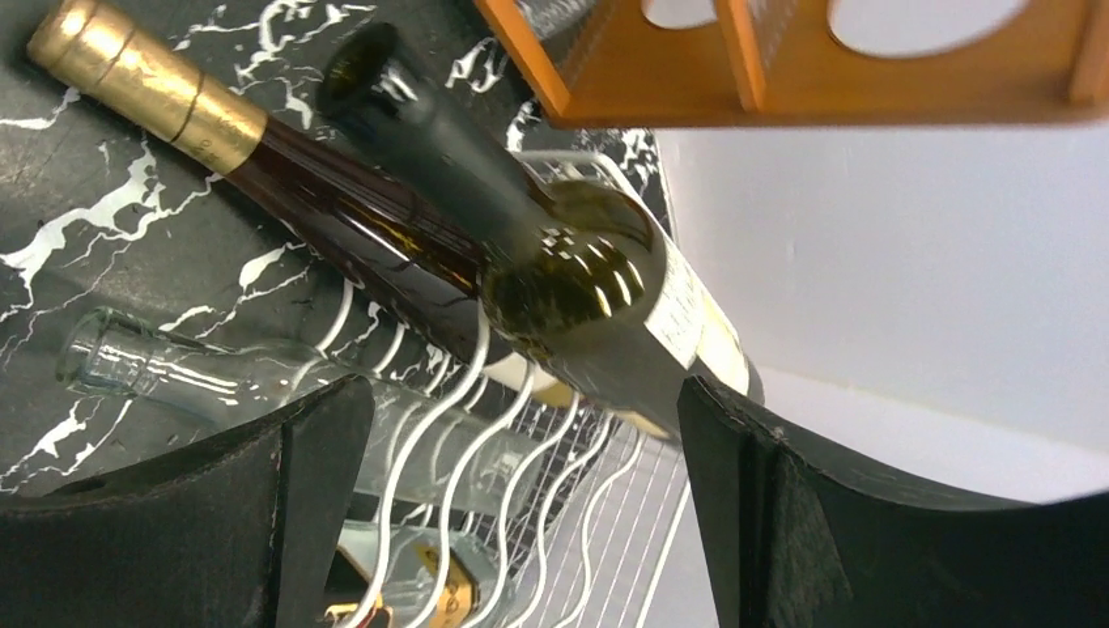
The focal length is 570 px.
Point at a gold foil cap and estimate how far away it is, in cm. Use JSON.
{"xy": [102, 55], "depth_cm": 17.5}
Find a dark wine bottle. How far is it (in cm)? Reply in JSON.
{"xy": [375, 229], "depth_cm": 25.3}
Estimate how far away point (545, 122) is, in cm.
40.6
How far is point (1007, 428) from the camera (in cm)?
53.9
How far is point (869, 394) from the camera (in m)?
0.606
